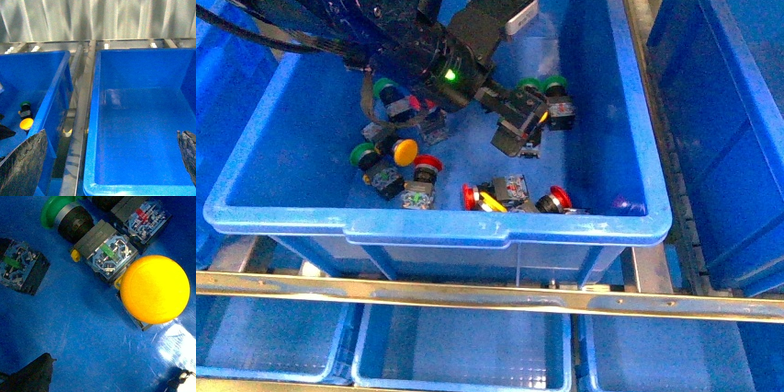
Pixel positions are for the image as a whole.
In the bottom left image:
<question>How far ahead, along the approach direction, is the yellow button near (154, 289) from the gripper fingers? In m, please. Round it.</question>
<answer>That'd be 0.04 m.</answer>
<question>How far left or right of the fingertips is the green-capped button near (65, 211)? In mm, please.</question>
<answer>For the green-capped button near (65, 211): 56 mm to the left.</answer>
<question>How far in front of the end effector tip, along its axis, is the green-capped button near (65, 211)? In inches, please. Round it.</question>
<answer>Close to 5 in.</answer>
